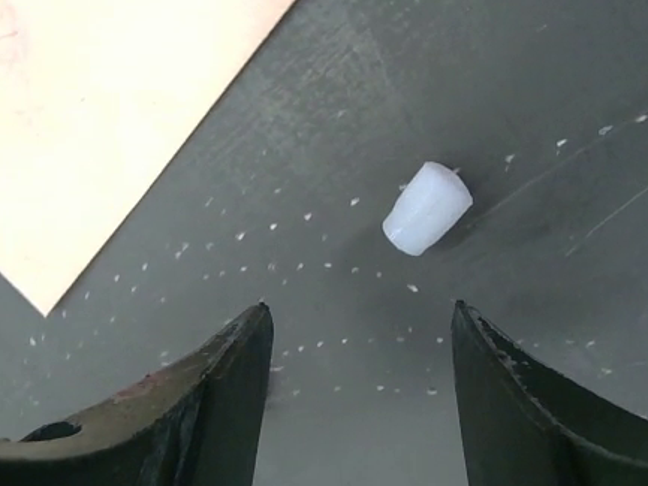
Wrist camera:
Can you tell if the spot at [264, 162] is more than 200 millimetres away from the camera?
No
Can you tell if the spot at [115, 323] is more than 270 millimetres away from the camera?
No
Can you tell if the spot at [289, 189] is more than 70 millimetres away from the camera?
Yes
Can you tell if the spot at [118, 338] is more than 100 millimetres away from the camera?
Yes
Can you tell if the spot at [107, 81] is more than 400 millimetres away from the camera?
No
